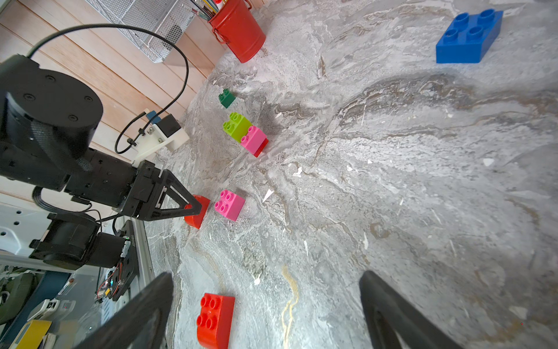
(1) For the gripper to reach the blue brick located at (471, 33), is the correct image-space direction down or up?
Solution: Up.
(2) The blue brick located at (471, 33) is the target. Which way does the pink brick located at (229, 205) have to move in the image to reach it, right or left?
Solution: Right.
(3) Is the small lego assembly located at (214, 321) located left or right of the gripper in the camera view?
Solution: Left.
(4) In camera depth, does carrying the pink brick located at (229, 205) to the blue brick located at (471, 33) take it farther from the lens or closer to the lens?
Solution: Closer.
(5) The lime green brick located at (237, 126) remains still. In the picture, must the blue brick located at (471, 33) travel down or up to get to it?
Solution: Down.
